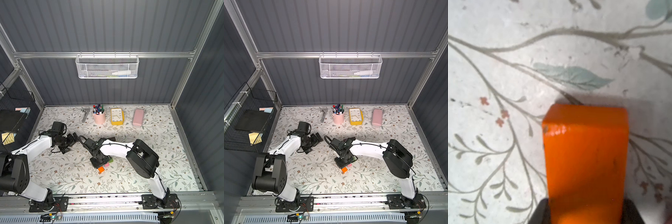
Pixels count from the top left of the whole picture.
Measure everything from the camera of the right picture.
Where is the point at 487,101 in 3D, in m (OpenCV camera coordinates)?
(-0.029, -0.004, 0.091)

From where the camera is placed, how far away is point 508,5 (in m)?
0.071

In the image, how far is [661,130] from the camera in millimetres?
75

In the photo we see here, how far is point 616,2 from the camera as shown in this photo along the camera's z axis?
61 mm

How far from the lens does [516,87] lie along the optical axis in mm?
84

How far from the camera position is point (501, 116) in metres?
0.093

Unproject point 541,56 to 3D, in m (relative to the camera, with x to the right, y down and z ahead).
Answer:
(-0.006, -0.019, 0.075)

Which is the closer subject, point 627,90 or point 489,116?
point 627,90

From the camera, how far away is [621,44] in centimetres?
6.6

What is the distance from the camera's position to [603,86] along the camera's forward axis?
0.242ft

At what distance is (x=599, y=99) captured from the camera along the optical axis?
7.6 cm

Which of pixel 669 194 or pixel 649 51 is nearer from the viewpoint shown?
pixel 649 51

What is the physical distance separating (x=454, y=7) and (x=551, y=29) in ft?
0.116

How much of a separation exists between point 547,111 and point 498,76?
2.3cm

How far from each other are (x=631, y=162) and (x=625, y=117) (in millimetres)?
24

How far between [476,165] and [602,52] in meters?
0.080
